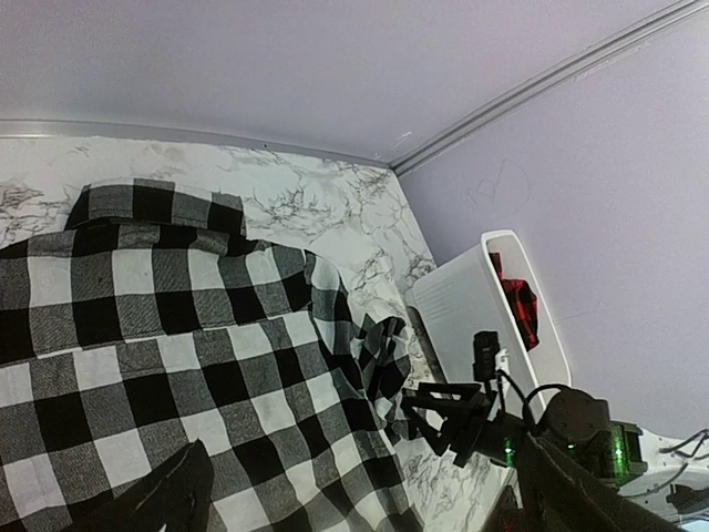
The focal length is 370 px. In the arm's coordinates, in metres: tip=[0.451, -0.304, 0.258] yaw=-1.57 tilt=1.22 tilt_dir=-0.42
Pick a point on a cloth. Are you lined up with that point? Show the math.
Cloth: at (161, 331)
Spot straight below the gripper: (135, 462)
Offset right in the image ≈ 0.000 m
Offset up in the image ≈ 0.114 m
Image right, in the arm's axes = (cos(yaw), sin(yaw)) = (cos(-1.57), sin(-1.57)) = (0.001, -1.000)
Image up, in the arm's axes = (-sin(yaw), cos(yaw)) = (1.000, 0.001)
Move = offset right · image right + offset up · image up = 0.000 · (0.001, -1.000) + 0.114 · (1.000, 0.001) = (0.114, 0.000) m
Target = tip + move = (0.451, -0.304) + (0.114, 0.000) = (0.565, -0.304) m
Distance to move = √(0.114² + 0.000²) = 0.114 m
Lined up (within 0.02 m)? 0.114 ≥ 0.02, so no
